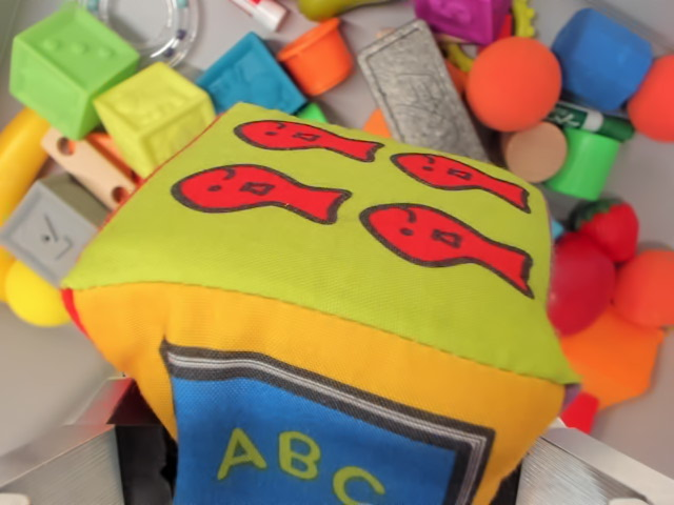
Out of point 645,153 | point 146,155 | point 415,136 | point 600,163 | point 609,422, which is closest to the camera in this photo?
point 146,155

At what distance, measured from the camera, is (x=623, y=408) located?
0.452 meters

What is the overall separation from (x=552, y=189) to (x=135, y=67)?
0.326 m

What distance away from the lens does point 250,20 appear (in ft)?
1.286

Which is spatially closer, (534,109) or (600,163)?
(534,109)

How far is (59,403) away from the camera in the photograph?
0.443m

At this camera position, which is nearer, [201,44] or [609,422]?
[201,44]

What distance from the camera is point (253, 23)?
0.393 metres

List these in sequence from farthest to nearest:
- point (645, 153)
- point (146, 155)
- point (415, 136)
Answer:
point (645, 153) → point (415, 136) → point (146, 155)

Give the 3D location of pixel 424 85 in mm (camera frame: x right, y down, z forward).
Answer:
(53, -112, 355)

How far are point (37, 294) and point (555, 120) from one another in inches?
15.77

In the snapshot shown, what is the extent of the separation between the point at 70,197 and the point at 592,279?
0.371 meters

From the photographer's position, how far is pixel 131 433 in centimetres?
9.1

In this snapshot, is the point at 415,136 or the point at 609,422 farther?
the point at 609,422

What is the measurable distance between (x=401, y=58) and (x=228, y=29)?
0.440ft

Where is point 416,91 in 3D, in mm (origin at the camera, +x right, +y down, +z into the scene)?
(47, -109, 357)

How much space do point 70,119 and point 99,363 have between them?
0.209 m

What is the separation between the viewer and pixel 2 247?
0.369m

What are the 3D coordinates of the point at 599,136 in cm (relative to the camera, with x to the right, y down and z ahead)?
(19.2, -8.9, 40.6)

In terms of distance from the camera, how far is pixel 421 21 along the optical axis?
0.348m

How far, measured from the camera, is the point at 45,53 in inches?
13.48

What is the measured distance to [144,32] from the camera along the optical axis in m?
0.393

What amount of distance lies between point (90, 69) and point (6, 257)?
16.4cm
